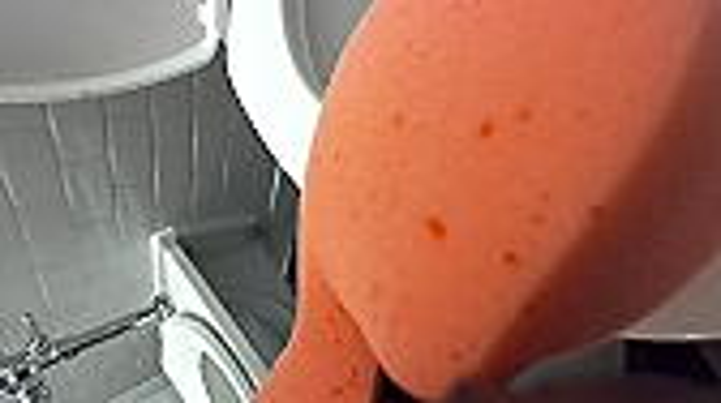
**Depth estimate for the spot at pixel (255, 293), please. Roughly is fine.**
992 millimeters.

**how far past the spot at pixel (118, 250) is the spot at pixel (285, 237), depth-wise
Roughly is fine.**
401 millimeters.

**Which has more distance from the camera: the spot at pixel (53, 186) or the spot at pixel (109, 263)?**
The spot at pixel (109, 263).

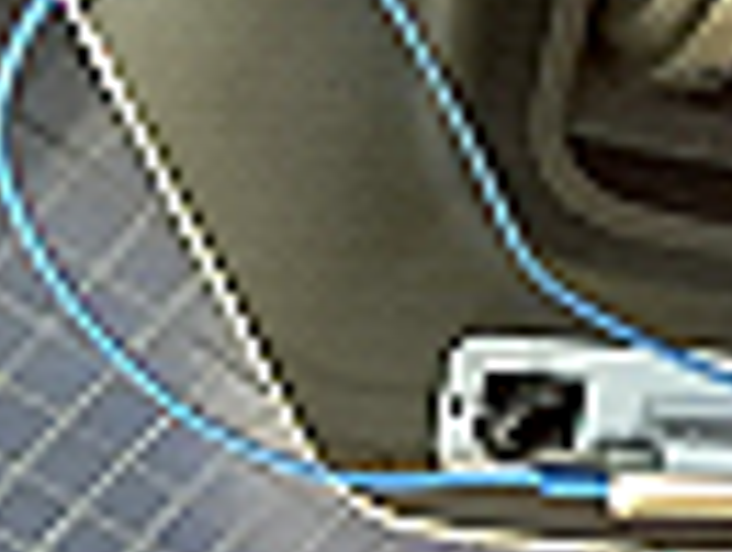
**Depth estimate for the spot at pixel (602, 467), please. Roughly is fine.**
345 millimeters.

**Which has more distance from the camera: the spot at pixel (422, 174) or the spot at pixel (692, 50)?**
The spot at pixel (422, 174).

